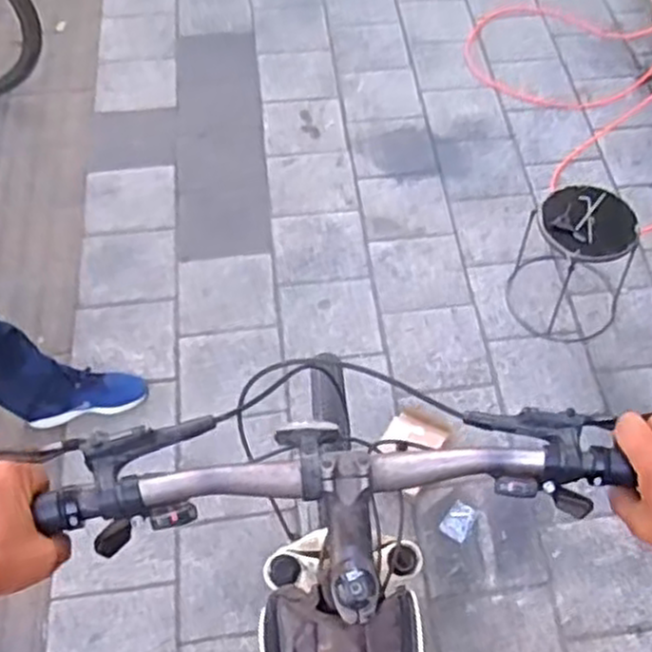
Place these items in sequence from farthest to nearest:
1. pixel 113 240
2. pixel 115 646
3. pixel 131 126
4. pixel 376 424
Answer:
pixel 131 126 > pixel 113 240 > pixel 376 424 > pixel 115 646

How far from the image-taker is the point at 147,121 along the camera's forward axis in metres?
2.375

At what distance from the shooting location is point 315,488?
590mm

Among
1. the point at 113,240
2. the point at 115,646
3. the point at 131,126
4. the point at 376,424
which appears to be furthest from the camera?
the point at 131,126

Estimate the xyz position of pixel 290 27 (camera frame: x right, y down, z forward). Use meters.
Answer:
(-0.100, -0.961, 2.607)

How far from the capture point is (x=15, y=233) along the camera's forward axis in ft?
7.005

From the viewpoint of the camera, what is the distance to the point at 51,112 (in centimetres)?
239.8

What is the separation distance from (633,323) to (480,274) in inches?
16.19

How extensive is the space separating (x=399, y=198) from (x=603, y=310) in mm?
646

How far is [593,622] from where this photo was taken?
142.2cm

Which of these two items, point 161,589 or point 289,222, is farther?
point 289,222

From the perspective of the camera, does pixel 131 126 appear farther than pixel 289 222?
Yes

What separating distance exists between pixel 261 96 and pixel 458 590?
1.588 m

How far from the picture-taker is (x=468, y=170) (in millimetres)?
2189

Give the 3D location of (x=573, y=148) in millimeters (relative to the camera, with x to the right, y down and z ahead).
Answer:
(715, -507, 2168)

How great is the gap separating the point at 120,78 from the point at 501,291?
1.355 metres

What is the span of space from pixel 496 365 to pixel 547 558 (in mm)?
495

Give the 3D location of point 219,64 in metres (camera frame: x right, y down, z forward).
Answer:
(-0.316, -0.803, 2.510)

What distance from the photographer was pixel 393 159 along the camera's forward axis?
2236 mm

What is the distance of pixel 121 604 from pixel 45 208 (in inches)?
45.18

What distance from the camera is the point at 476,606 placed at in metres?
1.458

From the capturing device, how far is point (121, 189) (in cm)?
221.4

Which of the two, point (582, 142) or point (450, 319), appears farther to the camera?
point (582, 142)
